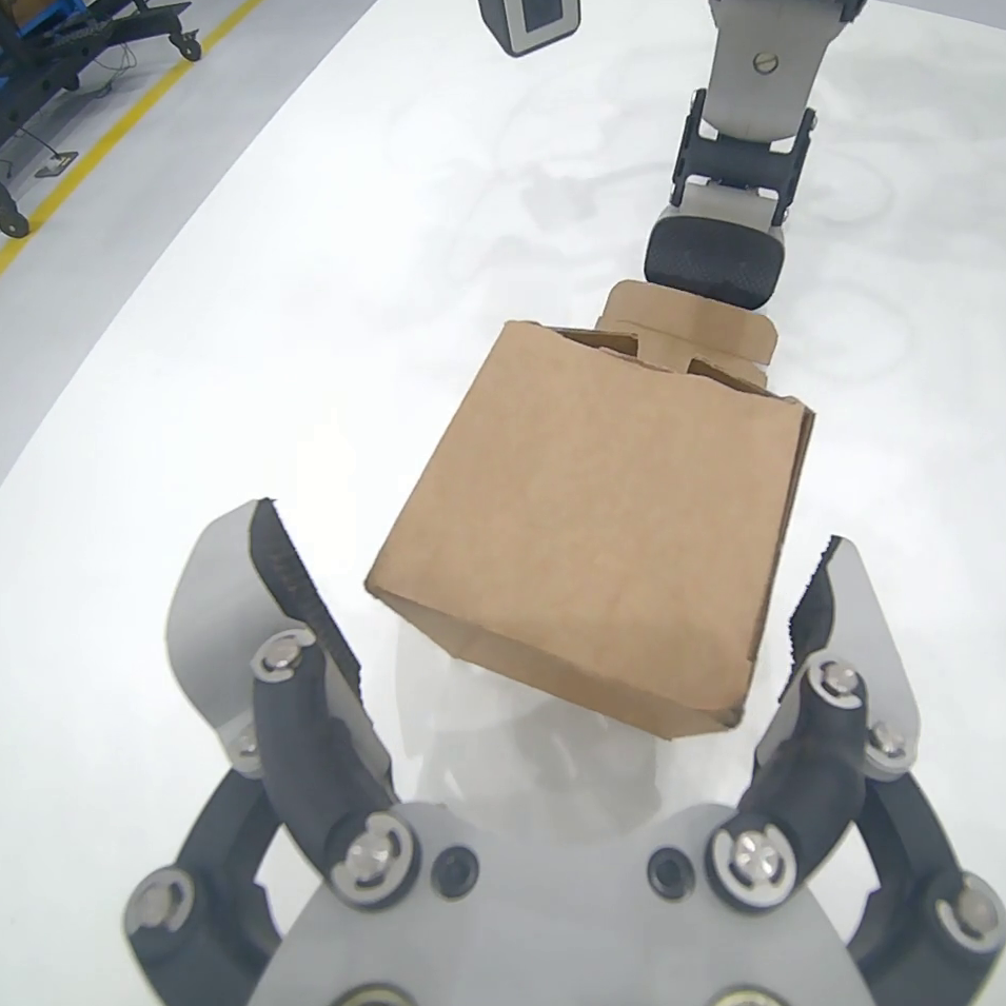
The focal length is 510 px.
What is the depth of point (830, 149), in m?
0.299
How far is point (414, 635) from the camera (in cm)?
17.8
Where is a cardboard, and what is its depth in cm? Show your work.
Location: (588, 533)
Opposite edges: (450, 424), (779, 552)
Size in the image = sqrt((779 - 450)^2 + (552 - 424)^2) = 353 px
Physical size: about 8.1 cm
Depth = focal length * physical size / size in the image = 510 * 8.1 / 353 = 11.7 cm
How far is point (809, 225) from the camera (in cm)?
26.9
